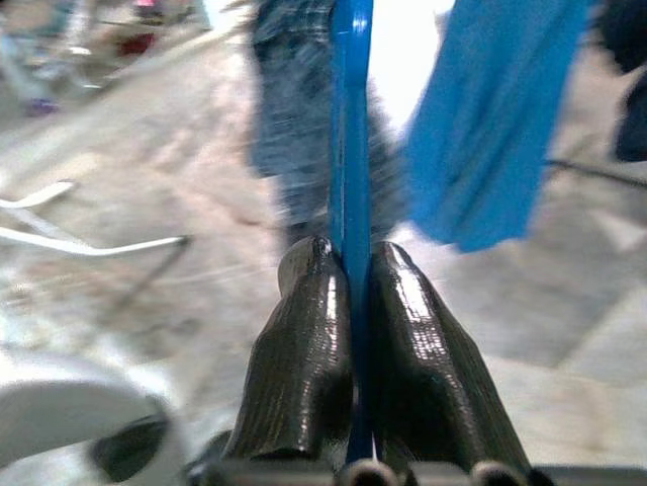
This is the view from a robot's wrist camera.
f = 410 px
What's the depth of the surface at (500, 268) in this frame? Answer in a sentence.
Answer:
The depth is 37.6 inches.
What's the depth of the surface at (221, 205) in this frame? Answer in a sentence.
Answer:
The depth is 44.8 inches.
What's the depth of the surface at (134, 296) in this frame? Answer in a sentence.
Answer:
The depth is 39.1 inches.
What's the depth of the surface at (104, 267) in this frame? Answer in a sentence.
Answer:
The depth is 41.5 inches.
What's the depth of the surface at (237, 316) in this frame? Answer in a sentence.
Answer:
The depth is 36.8 inches.
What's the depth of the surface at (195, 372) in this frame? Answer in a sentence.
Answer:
The depth is 34.4 inches.
